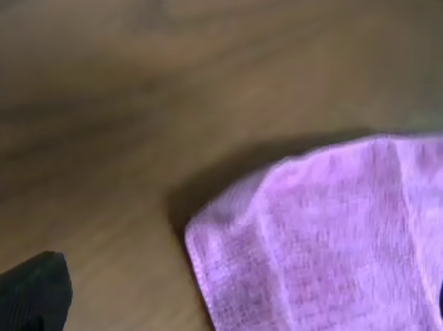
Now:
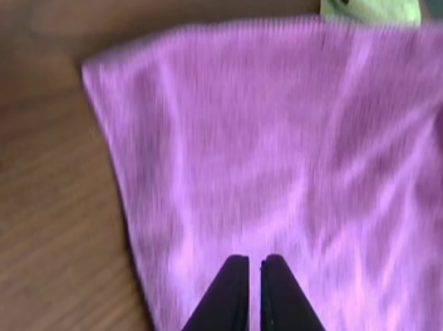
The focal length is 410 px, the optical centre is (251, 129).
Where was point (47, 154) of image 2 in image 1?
[188, 121]
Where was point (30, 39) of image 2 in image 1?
[162, 22]
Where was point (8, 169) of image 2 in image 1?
[159, 135]
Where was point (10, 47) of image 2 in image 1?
[148, 30]
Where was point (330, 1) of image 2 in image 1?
out of view
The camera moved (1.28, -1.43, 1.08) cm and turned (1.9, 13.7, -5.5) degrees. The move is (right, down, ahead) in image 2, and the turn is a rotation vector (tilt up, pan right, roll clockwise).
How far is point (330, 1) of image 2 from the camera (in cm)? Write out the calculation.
In image 1: out of view, so can't triangulate
Depth by eye ≈ 42.5 cm
